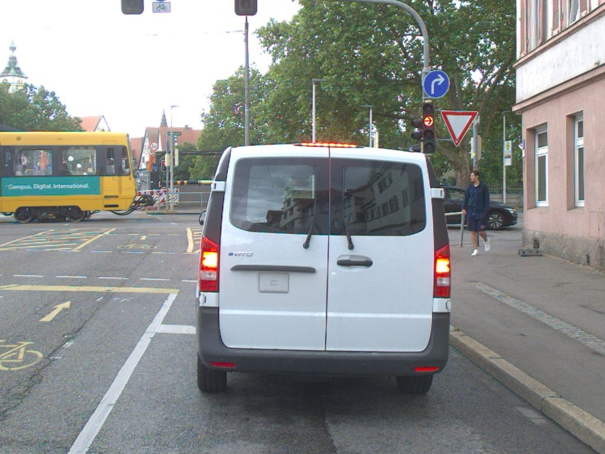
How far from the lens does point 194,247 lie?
19.3 meters

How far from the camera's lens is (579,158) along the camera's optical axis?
16.3m

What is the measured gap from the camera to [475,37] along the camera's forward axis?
4338cm

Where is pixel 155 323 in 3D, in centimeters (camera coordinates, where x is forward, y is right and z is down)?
(920, -171, 107)

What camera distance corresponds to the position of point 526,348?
7687 millimetres

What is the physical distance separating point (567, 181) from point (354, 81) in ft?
86.5

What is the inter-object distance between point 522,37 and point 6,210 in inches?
825

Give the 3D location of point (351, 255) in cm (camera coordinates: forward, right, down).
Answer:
(545, 34, 19)

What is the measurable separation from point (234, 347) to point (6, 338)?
3.82 meters

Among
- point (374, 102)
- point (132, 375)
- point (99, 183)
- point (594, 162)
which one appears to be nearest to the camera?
point (132, 375)

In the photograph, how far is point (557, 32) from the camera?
1639 centimetres

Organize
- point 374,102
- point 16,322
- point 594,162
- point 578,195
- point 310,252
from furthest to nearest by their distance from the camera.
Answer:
point 374,102
point 578,195
point 594,162
point 16,322
point 310,252

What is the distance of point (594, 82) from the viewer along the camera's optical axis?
14.8 meters

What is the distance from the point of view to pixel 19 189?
30524 mm

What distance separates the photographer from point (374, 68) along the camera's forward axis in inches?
1633

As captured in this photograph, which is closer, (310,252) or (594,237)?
(310,252)

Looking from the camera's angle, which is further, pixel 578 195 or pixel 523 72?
pixel 523 72

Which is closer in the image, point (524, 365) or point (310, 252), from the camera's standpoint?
point (310, 252)

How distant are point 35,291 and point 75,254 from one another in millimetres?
5701

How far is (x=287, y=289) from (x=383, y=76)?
38.6 m

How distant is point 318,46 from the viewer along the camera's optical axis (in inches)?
1738

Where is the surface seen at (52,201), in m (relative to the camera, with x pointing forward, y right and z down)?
(30.84, -9.85, -0.97)

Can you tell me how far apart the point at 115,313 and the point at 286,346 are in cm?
486
